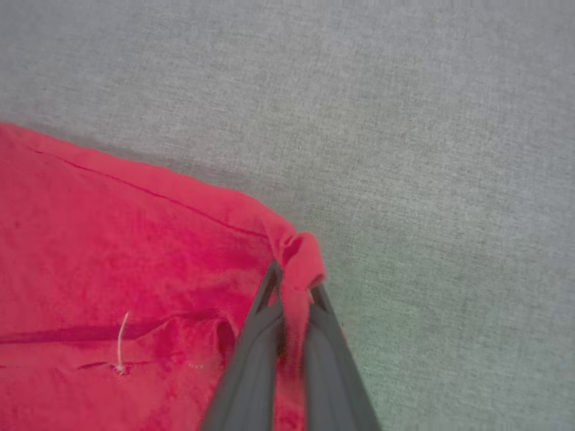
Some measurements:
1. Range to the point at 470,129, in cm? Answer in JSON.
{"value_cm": 15.6}
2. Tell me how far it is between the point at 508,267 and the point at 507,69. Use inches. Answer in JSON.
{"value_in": 4.4}
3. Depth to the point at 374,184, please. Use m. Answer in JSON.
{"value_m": 0.151}
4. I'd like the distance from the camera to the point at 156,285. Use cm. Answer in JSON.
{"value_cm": 13.3}
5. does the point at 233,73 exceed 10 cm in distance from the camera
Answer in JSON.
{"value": true}
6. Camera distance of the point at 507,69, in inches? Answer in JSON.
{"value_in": 6.5}
